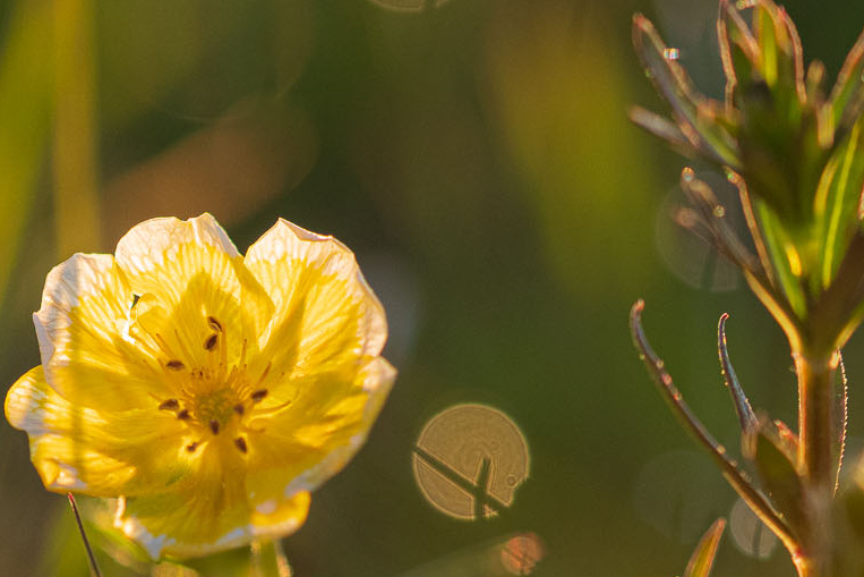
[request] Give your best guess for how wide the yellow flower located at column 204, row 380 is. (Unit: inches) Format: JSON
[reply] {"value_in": 0.8}
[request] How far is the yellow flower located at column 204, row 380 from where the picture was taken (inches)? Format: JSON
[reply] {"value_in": 5.4}
